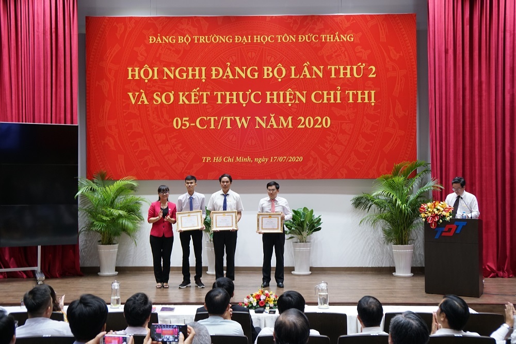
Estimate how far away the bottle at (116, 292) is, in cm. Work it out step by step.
Edges: (115, 280), (115, 308)
Actual span ~ 29.3 cm
Apparent span = 308 - 280 = 28 px
Focal length ~ 600 px
Distance = focal length * actual span / apparent span = 600 * 29.3 / 28 = 627.9 cm
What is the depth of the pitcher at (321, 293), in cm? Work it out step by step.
Edges: (321, 281), (323, 308)
Actual span ~ 26.7 cm
Apparent span = sqrt((323 - 321)**2 + (308 - 281)**2) = 27 px
Distance = focal length * actual span / apparent span = 600 * 26.7 / 27 = 593.3 cm
